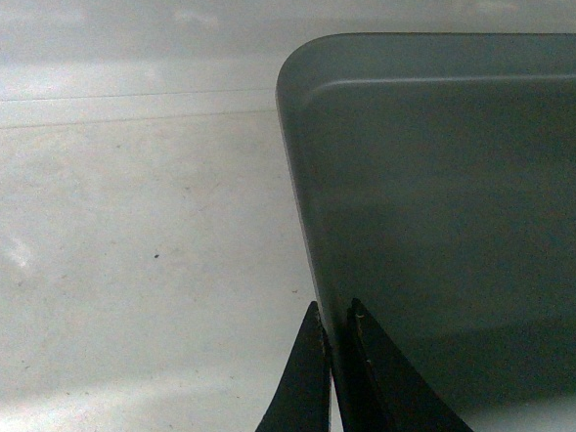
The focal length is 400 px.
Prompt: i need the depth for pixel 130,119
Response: 31.8 centimeters

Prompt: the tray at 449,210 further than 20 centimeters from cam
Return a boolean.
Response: false

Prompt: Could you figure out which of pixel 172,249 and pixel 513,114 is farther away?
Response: pixel 172,249

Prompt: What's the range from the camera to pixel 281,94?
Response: 14.6 centimeters

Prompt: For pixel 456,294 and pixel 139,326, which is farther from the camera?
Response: pixel 139,326

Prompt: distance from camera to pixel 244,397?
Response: 18.6 centimeters

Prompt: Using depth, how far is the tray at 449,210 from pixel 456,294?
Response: 3.0 centimeters

